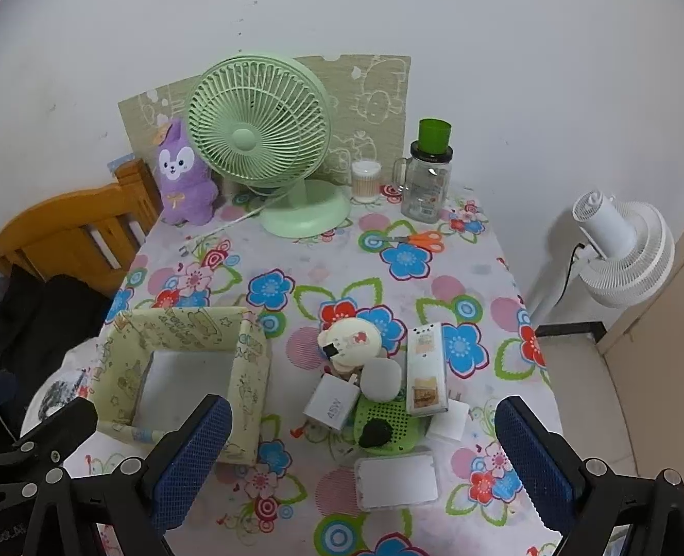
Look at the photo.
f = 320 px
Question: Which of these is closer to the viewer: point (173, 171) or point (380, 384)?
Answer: point (380, 384)

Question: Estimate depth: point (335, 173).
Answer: 65.6 cm

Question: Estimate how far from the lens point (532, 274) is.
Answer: 87.5 cm

